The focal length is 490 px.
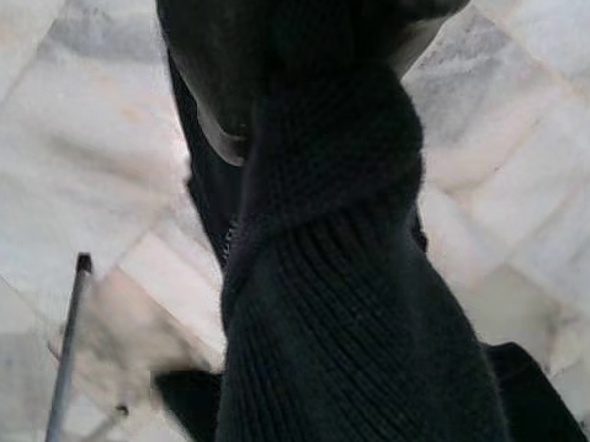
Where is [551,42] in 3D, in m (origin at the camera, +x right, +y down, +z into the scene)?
(0.372, -0.260, 0.720)

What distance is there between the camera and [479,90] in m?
0.75

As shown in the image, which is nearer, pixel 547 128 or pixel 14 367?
pixel 547 128

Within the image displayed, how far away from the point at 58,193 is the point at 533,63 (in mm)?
781

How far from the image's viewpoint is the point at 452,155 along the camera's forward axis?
79.3 centimetres

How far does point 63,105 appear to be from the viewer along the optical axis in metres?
0.73

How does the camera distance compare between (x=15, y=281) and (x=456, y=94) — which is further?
(x=15, y=281)

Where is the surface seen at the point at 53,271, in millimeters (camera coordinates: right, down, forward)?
(-445, 93, 885)

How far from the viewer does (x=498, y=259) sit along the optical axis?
2.950 ft

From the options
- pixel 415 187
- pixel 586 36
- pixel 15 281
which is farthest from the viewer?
pixel 15 281

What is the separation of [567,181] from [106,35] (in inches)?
30.10

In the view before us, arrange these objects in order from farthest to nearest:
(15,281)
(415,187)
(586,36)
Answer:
(15,281) > (586,36) > (415,187)

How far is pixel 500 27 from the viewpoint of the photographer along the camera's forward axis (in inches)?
27.83

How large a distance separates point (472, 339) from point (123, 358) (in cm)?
103.6

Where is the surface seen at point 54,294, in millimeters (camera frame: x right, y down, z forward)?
(-455, 140, 911)

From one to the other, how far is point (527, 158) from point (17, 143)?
2.703ft

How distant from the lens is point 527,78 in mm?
744

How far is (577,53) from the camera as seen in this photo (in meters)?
0.73

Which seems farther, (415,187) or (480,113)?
(480,113)

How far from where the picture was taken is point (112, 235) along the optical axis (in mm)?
851

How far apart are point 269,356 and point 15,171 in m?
0.87

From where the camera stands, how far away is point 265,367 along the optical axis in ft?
0.20

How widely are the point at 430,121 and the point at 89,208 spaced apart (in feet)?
1.90
